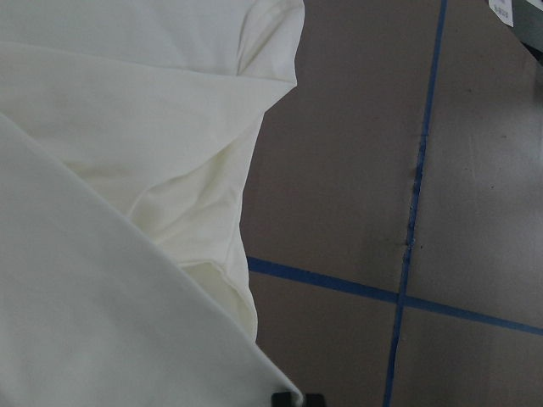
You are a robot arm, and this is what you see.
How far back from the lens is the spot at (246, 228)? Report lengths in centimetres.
28.6
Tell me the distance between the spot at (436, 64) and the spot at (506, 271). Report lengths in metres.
0.287
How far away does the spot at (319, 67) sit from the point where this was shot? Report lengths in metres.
0.338
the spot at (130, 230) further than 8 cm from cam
Yep.
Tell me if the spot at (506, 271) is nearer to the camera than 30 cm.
Nope.
